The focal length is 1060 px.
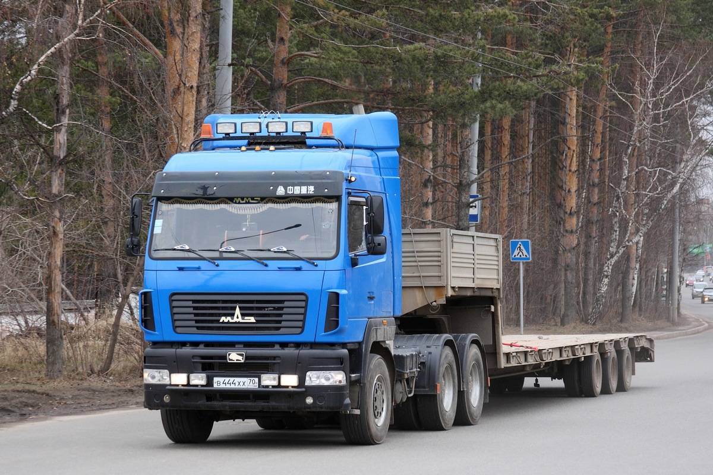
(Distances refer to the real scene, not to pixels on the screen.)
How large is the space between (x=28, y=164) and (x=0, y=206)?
218cm

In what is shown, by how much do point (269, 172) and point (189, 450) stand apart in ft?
9.87

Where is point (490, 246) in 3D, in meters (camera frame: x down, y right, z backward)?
(0.12, 1.86, -14.72)

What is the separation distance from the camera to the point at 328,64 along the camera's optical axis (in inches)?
919

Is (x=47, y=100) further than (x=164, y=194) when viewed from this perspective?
Yes

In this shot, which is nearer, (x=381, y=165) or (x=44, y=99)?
(x=381, y=165)

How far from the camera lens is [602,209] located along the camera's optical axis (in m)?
53.1

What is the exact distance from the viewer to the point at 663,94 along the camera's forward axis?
4156 cm

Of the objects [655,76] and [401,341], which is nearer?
[401,341]

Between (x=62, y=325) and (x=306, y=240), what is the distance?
10.0 metres

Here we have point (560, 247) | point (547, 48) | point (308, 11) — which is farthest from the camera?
point (560, 247)

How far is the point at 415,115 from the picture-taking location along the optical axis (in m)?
27.6

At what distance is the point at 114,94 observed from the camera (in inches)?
1023

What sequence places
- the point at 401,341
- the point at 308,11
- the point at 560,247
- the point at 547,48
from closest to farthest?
the point at 401,341
the point at 308,11
the point at 547,48
the point at 560,247

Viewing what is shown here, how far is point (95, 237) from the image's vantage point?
20125mm

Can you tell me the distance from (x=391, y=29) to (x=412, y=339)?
14163 millimetres

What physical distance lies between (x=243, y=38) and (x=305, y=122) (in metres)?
16.9

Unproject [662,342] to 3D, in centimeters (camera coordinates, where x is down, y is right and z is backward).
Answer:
(346, 1004, -3478)

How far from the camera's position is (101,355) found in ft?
63.7

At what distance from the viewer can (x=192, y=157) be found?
11.2 m

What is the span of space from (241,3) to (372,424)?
16738 millimetres

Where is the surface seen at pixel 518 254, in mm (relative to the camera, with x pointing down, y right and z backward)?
(431, 4117, -26938)

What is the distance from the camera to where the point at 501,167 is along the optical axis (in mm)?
43969
